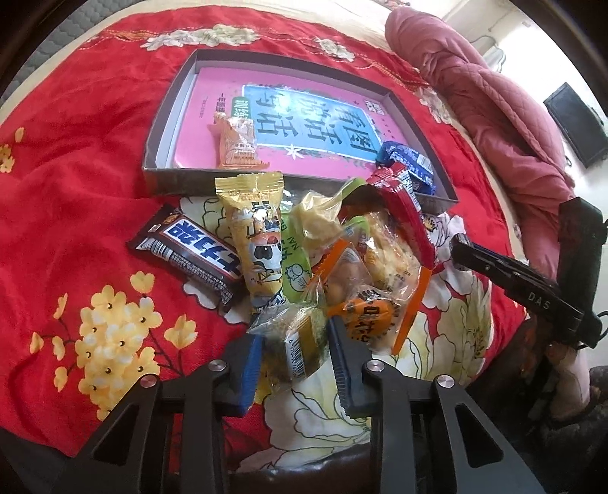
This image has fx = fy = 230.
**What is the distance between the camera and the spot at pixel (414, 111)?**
0.333 m, roughly.

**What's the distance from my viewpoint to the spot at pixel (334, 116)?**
About 0.241 m from the camera.

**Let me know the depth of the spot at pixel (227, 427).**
Approximately 0.102 m.

